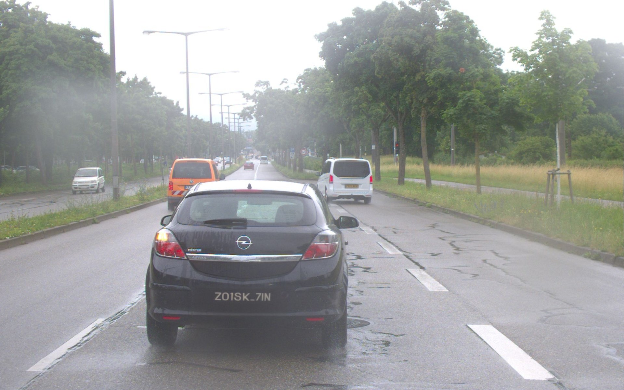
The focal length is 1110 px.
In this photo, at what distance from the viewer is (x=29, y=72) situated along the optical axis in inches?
2962

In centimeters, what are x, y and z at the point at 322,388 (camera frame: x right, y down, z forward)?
(9, 142, 808)

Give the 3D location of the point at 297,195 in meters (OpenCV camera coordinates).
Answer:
(-0.10, 0.04, 8.49)

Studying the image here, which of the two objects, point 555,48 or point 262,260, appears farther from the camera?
point 555,48

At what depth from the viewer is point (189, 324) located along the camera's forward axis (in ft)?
27.5

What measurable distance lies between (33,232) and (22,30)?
198 ft

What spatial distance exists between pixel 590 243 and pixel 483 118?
18577mm

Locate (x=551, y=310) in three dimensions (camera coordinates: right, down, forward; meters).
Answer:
(2.71, 1.33, 12.51)

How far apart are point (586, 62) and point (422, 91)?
25552 mm

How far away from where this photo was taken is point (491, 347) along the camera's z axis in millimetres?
9708

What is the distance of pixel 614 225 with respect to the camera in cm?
2248

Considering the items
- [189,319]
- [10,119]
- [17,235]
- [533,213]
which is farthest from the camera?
[10,119]

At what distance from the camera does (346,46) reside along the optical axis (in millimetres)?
66614

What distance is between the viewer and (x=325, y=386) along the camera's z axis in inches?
323

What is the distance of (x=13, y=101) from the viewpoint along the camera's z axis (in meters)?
76.3

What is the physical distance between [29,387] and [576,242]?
1567 centimetres

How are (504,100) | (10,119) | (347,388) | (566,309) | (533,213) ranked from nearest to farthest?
(347,388), (566,309), (533,213), (504,100), (10,119)

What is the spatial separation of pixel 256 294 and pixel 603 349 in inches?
135

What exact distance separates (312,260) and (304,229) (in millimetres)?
255

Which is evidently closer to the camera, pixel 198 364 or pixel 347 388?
pixel 347 388

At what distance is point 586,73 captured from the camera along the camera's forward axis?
27979mm

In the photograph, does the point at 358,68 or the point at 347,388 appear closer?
the point at 347,388

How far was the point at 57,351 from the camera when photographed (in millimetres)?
9278
